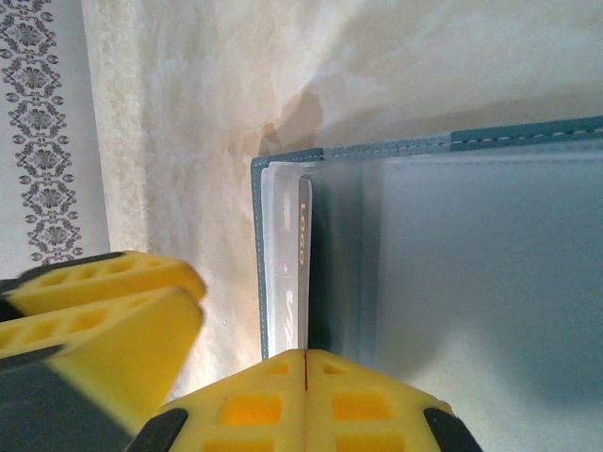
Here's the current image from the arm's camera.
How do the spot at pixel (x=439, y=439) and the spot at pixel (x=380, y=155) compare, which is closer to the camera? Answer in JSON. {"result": "spot at pixel (x=439, y=439)"}
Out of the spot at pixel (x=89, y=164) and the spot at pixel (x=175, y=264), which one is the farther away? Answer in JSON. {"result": "spot at pixel (x=89, y=164)"}
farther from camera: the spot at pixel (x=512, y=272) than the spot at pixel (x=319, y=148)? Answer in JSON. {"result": false}
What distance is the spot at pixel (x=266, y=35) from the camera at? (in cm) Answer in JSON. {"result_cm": 14.5}
